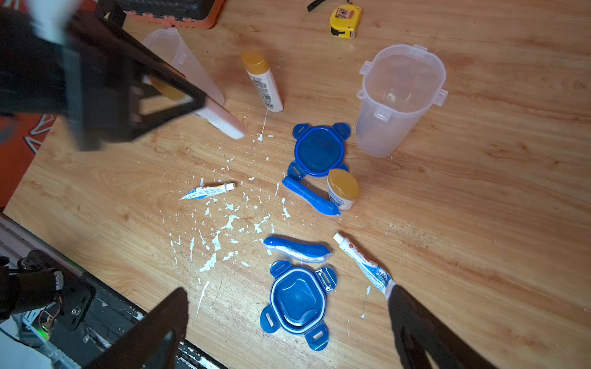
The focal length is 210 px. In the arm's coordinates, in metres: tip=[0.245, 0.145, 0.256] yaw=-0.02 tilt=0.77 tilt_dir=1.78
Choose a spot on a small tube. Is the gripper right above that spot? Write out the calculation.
Small tube: at (206, 191)
Spot straight below the gripper: (321, 261)
Offset right in the image ≈ -0.202 m
Offset up in the image ≈ 0.105 m
Image right, in the arm's axes = (cos(yaw), sin(yaw)) = (cos(-0.02), sin(-0.02)) = (1.000, -0.020)
Image up, in the arm's axes = (-sin(yaw), cos(yaw)) = (0.020, 1.000)
Move = offset right · image right + offset up · image up = -0.202 · (1.000, -0.020) + 0.105 · (0.020, 1.000) = (-0.200, 0.109) m
Goal = tip + move = (0.245, 0.145) + (-0.200, 0.109) = (0.045, 0.254) m
Length of the move = √((-0.200)² + 0.109²) = 0.228 m
Lined up (within 0.02 m)? 0.228 ≥ 0.02, so no
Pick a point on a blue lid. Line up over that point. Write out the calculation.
Blue lid: at (319, 151)
Spot straight below the gripper: (321, 261)
Offset right in the image ≈ 0.000 m
Offset up in the image ≈ 0.167 m
Image right, in the arm's axes = (cos(yaw), sin(yaw)) = (cos(-0.02), sin(-0.02)) = (1.000, -0.020)
Image up, in the arm's axes = (-sin(yaw), cos(yaw)) = (0.020, 1.000)
Move = offset right · image right + offset up · image up = 0.000 · (1.000, -0.020) + 0.167 · (0.020, 1.000) = (0.003, 0.167) m
Goal = tip + move = (0.245, 0.145) + (0.003, 0.167) = (0.248, 0.312) m
Length of the move = √(0.003² + 0.167²) = 0.167 m
Lined up before moving (within 0.02 m)? 0.167 ≥ 0.02, so no
